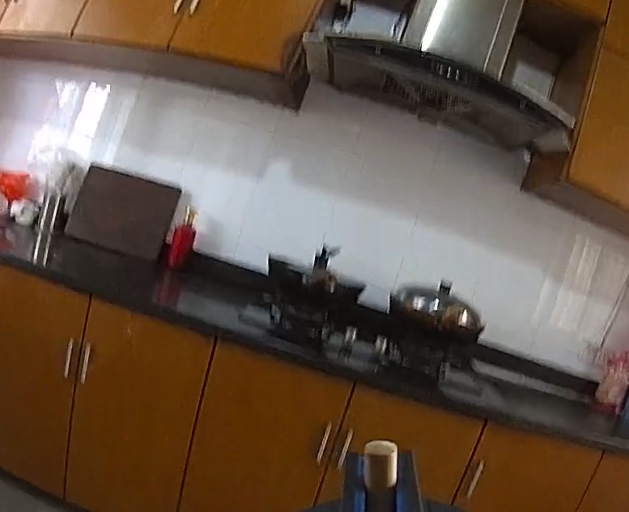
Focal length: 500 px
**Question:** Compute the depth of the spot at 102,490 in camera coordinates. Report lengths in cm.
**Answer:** 127.3 centimeters

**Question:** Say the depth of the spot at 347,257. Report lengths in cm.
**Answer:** 177.9 centimeters

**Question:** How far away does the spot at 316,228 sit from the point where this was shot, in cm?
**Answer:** 178.6 centimeters

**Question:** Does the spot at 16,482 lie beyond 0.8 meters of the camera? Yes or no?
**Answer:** yes

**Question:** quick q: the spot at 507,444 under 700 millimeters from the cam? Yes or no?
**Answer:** no

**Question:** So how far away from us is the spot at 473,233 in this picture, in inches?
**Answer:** 69.2 inches

